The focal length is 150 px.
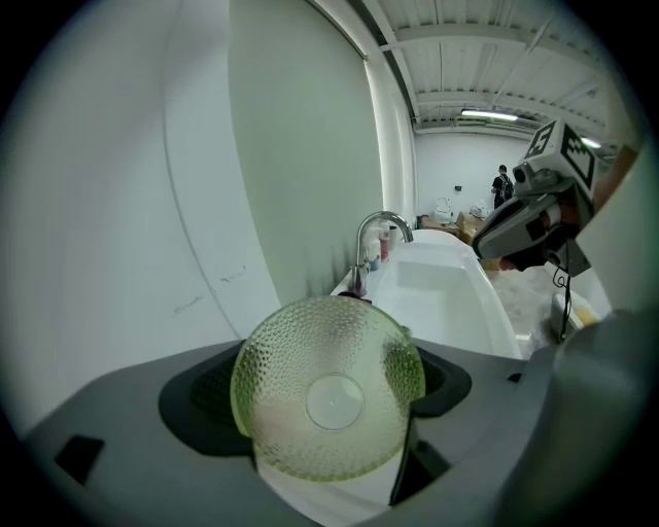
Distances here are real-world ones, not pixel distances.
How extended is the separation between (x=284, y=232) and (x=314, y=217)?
16.2cm

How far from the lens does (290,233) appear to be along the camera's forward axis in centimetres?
49.4

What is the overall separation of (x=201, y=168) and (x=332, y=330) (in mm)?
246

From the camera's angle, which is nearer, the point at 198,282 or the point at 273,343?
the point at 273,343

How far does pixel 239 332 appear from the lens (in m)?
0.224

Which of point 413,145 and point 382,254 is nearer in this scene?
point 382,254

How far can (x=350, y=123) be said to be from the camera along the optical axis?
72.7 centimetres

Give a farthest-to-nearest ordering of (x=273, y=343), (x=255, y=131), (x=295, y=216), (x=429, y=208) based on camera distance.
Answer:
(x=429, y=208) → (x=295, y=216) → (x=255, y=131) → (x=273, y=343)

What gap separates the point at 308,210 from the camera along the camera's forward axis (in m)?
0.550

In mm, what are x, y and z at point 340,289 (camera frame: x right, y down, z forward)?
(40, 79, 473)

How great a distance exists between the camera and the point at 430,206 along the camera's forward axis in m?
3.126

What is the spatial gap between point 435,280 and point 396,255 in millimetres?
215

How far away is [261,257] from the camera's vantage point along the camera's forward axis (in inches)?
9.88

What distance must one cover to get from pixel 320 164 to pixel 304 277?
1.512 ft

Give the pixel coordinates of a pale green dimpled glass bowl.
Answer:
[328,388]

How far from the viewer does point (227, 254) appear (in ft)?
0.664

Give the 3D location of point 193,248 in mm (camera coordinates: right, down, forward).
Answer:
(-172, -20, 163)

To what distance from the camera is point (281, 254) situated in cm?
47.5
